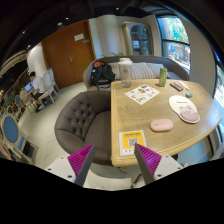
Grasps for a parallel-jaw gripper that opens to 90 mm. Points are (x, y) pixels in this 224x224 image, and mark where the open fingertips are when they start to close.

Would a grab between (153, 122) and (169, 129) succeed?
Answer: No

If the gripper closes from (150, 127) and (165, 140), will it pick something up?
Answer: No

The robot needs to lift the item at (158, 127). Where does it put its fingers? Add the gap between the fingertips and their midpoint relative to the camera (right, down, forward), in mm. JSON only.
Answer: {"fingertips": [[160, 118], [162, 133]], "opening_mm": 83, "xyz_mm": [213, 61, 332]}

